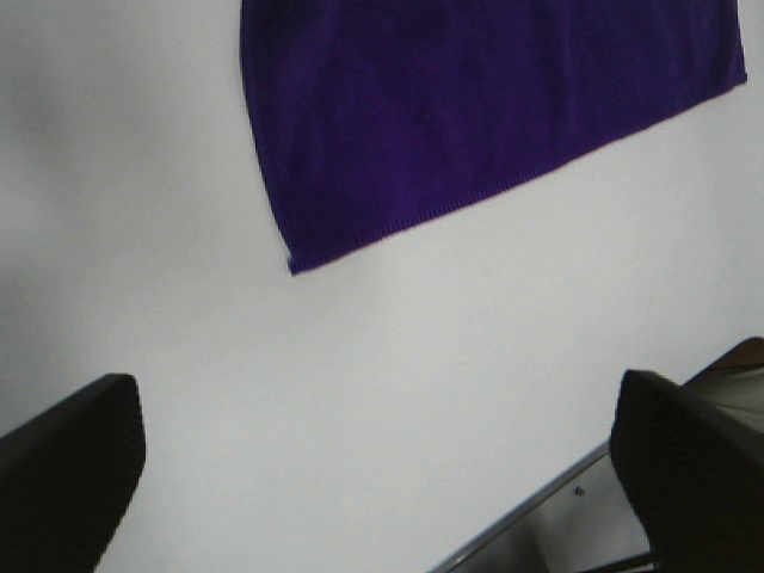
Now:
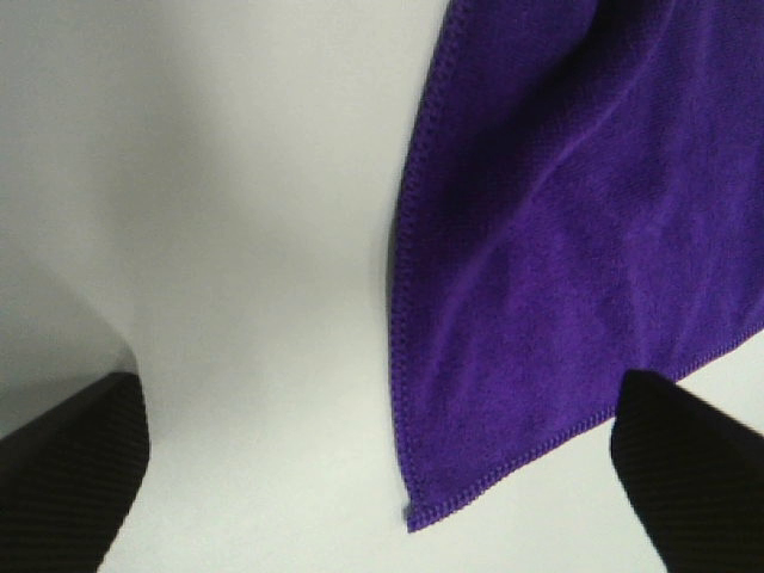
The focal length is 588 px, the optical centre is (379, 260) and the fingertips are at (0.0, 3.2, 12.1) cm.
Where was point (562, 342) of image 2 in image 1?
[391, 145]
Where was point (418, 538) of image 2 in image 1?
[300, 281]
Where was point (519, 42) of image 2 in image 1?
out of view
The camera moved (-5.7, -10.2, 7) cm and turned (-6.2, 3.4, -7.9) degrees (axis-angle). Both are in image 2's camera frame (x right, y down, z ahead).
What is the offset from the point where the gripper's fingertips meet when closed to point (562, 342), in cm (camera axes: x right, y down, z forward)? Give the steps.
In image 1: (391, 145)
Lens distortion: small
Without the rotation = (391, 145) rotated by (6.2, -3.4, 7.9) degrees = (377, 78)
Parallax in y = 78 − 342 = -264 px
Pixels from centre = 78 − 260 = -182 px
Depth = (focal length × move down − pixels from centre × move ahead) ÷ parallax = (588 × (-10.2) − (-182) × 7) ÷ (-264) = (-5997.6 − (-1274)) ÷ (-264) = -4723.6 ÷ (-264) = 17.9 cm
Right of the camera = (x − centre x) × depth ÷ focal length = (562 − 379) × 17.9 ÷ 588 = 5.6 cm
Down from the camera = (y − centre y) × depth ÷ focal length = (342 − 260) × 17.9 ÷ 588 = 2.5 cm
From the fingertips = (right, down, depth) − fingertips = (5.6, 2.5, 17.9) − (0.0, 3.2, 12.1) = (5.6, -0.7, 5.8) cm
Is that point where the fingertips would close? no
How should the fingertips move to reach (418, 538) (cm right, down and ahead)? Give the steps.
In image 1: (300, 281)
Lens distortion: small
Without the rotation = (300, 281) rotated by (6.2, -3.4, 7.9) degrees = (266, 204)
Parallax in y = 204 − 538 = -334 px
Pixels from centre = 204 − 260 = -56 px
Depth = (focal length × move down − pixels from centre × move ahead) ÷ parallax = (588 × (-10.2) − (-56) × 7) ÷ (-334) = (-5997.6 − (-392)) ÷ (-334) = -5605.6 ÷ (-334) = 16.8 cm
Right of the camera = (x − centre x) × depth ÷ focal length = (418 − 379) × 16.8 ÷ 588 = 1.1 cm
Down from the camera = (y − centre y) × depth ÷ focal length = (538 − 260) × 16.8 ÷ 588 = 7.9 cm
From the fingertips = (right, down, depth) − fingertips = (1.1, 7.9, 16.8) − (0.0, 3.2, 12.1) = (1.1, 4.7, 4.7) cm
Is that point where the fingertips would close? no
